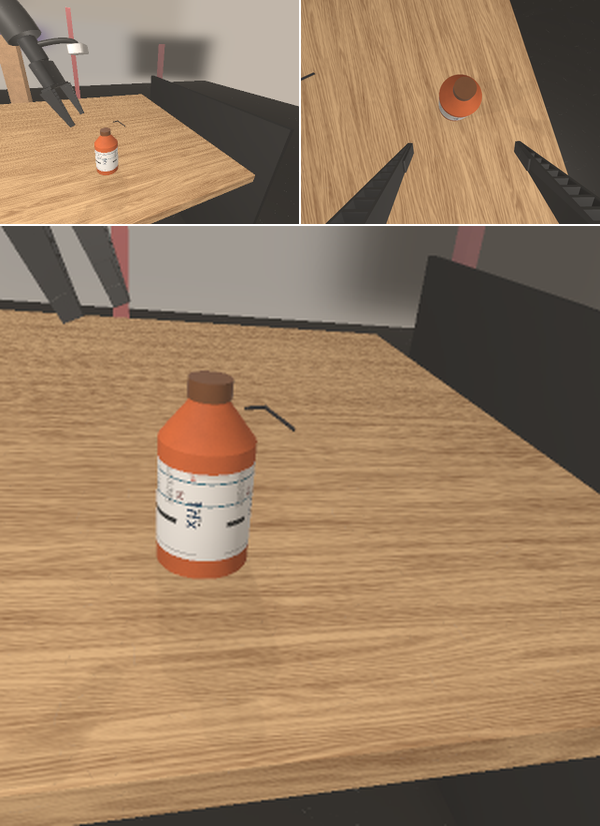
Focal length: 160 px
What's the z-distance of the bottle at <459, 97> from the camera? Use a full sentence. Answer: Along the camera's viewing axis, the bottle at <459, 97> is 20.5 cm out.
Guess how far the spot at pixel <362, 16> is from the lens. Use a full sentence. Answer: The depth of the spot at pixel <362, 16> is 34.9 cm.
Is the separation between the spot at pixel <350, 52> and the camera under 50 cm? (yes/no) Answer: Yes
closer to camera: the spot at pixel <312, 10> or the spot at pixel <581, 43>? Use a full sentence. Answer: Of the spot at pixel <312, 10> and the spot at pixel <581, 43>, nearest the camera position is the spot at pixel <312, 10>.
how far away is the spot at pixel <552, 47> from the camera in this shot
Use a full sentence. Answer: From the lens, the spot at pixel <552, 47> is about 119.6 cm away.
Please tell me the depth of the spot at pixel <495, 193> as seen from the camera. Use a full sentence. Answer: The estimated depth of the spot at pixel <495, 193> from the camera is 32.4 cm.
